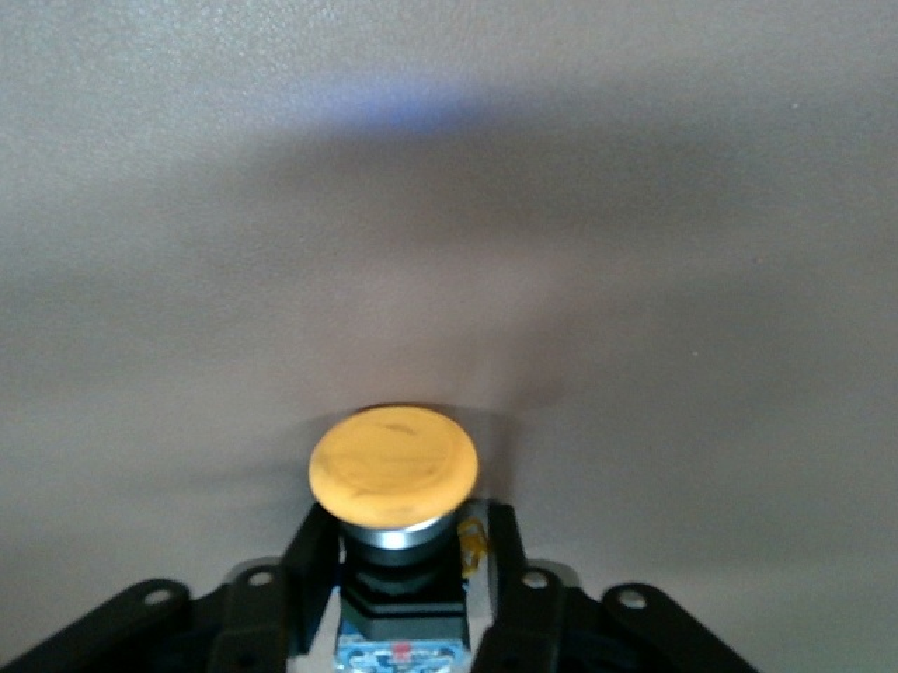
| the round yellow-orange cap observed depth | 0.12 meters |
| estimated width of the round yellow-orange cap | 0.04 meters |
